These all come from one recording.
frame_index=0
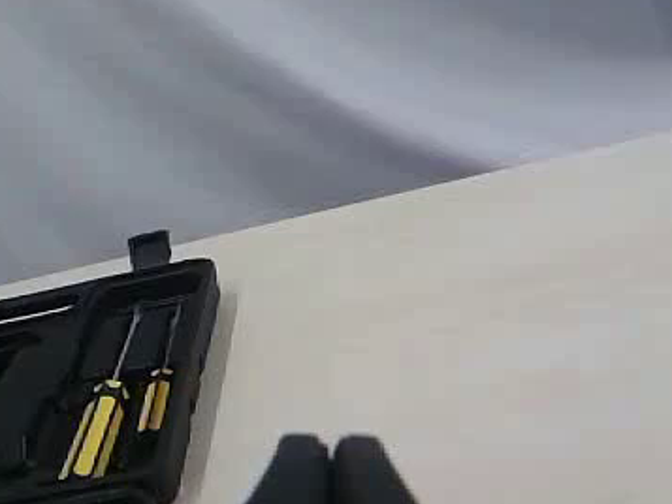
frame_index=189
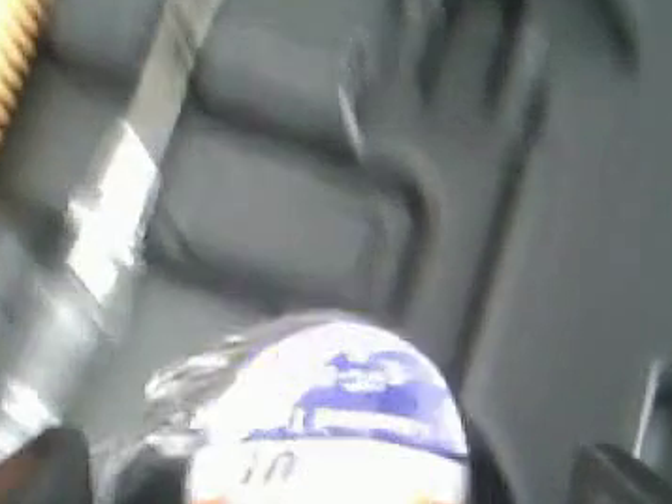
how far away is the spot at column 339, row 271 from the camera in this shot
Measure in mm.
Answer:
190 millimeters
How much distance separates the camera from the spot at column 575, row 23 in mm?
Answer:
207 millimeters
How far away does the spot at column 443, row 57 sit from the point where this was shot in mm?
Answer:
206 millimeters
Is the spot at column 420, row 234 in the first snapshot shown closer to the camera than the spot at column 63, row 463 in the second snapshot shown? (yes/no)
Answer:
no
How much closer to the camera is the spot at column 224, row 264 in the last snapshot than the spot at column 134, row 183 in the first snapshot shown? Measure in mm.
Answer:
847 millimeters
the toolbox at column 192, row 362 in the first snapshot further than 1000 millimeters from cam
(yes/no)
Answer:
no
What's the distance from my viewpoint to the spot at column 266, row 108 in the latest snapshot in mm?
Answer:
199 millimeters
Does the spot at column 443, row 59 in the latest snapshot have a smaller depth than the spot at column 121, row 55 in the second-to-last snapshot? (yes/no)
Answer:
yes
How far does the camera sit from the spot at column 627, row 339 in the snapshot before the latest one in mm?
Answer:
484 millimeters
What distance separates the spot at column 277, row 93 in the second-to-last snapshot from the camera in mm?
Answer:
974 millimeters
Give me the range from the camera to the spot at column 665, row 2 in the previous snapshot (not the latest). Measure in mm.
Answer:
900 millimeters
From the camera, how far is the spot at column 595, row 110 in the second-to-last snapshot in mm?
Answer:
953 millimeters
